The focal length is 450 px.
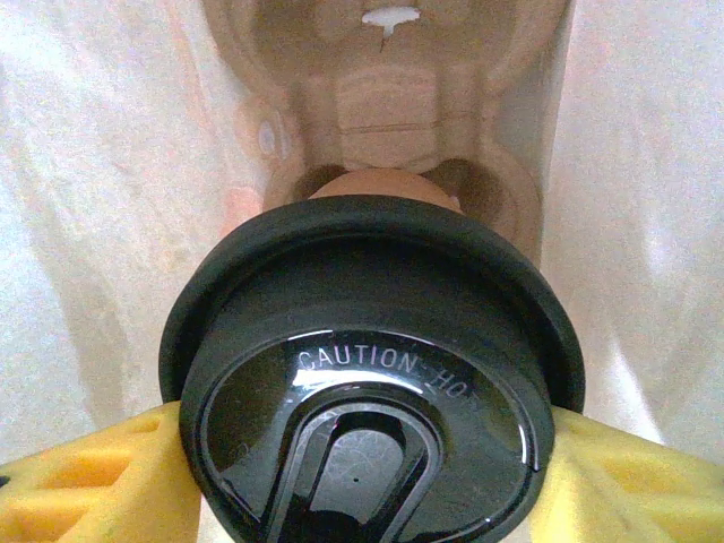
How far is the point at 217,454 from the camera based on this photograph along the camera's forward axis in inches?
3.12

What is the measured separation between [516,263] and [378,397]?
1.34 inches

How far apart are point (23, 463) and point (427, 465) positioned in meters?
0.065

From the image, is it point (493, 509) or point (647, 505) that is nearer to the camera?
point (647, 505)

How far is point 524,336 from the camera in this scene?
0.266ft

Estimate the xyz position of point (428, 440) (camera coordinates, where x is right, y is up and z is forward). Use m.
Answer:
(0.012, -0.028, 0.075)

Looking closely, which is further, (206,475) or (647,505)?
(206,475)

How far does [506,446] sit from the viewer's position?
0.249 ft

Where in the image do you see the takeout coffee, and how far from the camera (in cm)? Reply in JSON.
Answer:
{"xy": [373, 375], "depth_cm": 7.1}

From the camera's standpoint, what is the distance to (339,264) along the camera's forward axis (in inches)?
3.02

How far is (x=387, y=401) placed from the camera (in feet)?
0.236

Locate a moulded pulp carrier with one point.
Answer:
(385,92)

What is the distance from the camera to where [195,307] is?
8.5 cm

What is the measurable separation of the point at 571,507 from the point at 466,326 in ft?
0.118

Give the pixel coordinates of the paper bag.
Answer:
[103,182]

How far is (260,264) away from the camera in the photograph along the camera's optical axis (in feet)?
0.273

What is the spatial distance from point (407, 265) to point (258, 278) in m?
0.027

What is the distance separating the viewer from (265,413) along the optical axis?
7.5 centimetres

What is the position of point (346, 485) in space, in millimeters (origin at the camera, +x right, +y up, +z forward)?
(-2, -39, 81)
